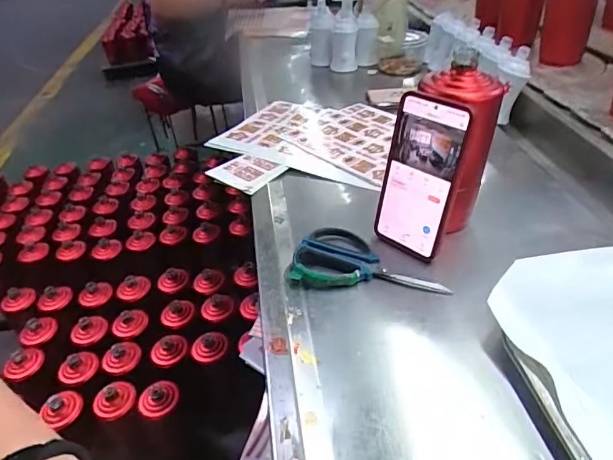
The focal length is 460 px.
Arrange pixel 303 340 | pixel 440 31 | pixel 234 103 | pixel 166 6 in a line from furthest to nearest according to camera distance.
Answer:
1. pixel 234 103
2. pixel 166 6
3. pixel 440 31
4. pixel 303 340

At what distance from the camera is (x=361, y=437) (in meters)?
0.352

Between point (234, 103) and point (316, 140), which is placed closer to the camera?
point (316, 140)

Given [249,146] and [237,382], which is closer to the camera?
[249,146]

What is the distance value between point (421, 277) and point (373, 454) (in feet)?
0.652

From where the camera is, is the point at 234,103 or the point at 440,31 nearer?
the point at 440,31

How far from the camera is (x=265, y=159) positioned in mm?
693

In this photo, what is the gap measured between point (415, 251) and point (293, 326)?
163 millimetres

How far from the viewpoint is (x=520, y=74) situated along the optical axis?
791mm

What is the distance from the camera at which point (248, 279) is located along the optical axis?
1.111 meters

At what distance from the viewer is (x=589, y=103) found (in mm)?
764

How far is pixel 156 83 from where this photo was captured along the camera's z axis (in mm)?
1642

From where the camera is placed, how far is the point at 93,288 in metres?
1.098

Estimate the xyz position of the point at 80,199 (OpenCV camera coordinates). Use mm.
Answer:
(-733, -100, 1503)

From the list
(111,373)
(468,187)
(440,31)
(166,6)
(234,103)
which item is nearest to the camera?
(468,187)

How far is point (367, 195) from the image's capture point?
65.8cm

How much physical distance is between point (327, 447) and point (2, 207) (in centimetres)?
144.6

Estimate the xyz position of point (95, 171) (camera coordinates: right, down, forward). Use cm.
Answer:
(-69.3, -19.1, 151.6)

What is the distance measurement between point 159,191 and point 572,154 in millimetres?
1144

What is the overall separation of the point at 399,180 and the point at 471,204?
93 mm

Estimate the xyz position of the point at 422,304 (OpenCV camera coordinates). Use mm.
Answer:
(113, 73, 452)

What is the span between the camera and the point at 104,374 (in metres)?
0.950

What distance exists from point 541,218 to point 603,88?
42.5cm
